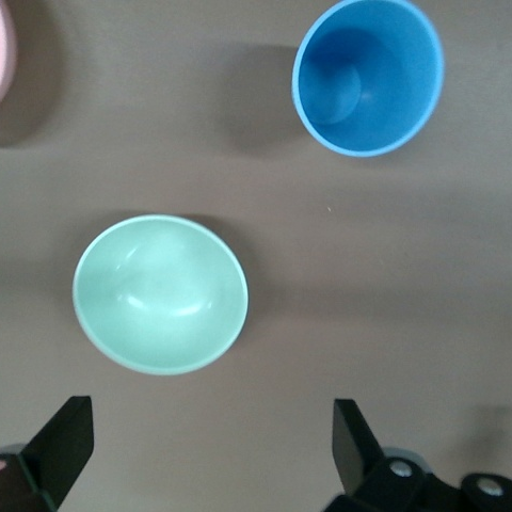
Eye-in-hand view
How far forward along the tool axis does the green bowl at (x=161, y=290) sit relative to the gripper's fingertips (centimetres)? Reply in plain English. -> Something like 20.8 centimeters.
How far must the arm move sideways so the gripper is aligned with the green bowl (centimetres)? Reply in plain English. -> It's 6.1 centimeters to the left.
